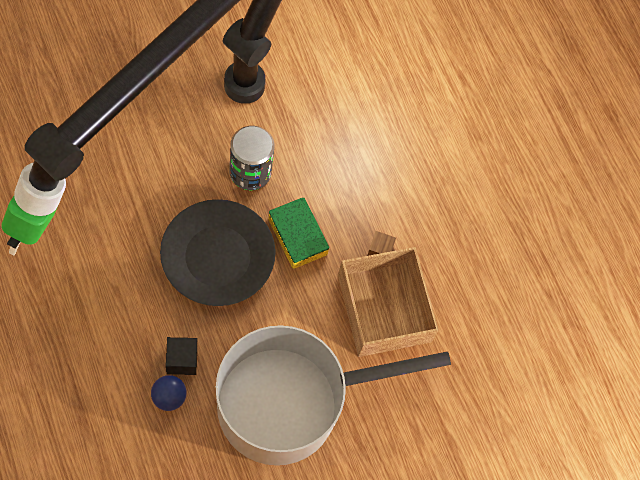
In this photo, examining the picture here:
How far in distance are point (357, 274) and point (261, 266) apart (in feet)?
0.54

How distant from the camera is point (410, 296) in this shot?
196.4cm

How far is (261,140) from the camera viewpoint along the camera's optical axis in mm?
1932

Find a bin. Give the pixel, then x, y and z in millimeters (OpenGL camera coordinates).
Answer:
[387, 301], at (115, -105, -1957)

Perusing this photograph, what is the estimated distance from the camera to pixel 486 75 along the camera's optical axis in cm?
214.9

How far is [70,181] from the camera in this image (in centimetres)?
199.2

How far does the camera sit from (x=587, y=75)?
7.117ft

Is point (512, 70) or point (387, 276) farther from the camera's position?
point (512, 70)

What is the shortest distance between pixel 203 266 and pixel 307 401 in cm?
29.1

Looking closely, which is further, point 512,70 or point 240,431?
point 512,70

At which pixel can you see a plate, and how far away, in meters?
(217, 252), 1.962 meters

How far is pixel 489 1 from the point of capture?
2.21 meters

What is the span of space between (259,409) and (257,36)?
0.62 meters

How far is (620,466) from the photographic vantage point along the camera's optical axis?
1.89 metres

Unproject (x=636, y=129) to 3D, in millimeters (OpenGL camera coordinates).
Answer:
(587, 205, -2134)

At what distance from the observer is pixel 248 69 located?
78.61 inches

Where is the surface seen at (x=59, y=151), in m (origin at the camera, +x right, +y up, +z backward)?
(-0.364, 0.124, -1.608)

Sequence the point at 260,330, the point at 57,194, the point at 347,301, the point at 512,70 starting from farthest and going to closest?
the point at 512,70
the point at 347,301
the point at 260,330
the point at 57,194

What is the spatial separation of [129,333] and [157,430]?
170 millimetres
